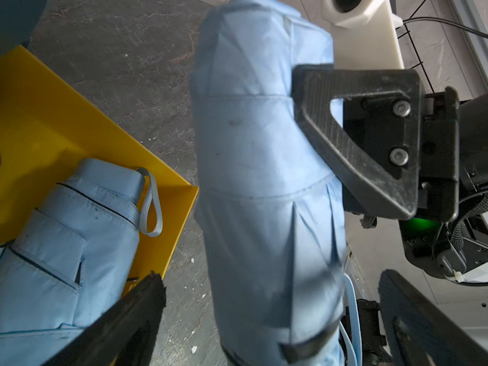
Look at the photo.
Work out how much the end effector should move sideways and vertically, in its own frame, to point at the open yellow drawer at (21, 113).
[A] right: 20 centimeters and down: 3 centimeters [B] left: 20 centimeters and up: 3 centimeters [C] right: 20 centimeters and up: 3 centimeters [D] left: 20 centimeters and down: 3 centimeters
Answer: B
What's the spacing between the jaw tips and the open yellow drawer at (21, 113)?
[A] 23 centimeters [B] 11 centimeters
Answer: A
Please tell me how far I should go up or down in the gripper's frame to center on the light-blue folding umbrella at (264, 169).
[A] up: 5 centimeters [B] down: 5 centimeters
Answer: A
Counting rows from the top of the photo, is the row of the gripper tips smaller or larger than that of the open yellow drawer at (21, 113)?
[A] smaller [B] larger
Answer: B
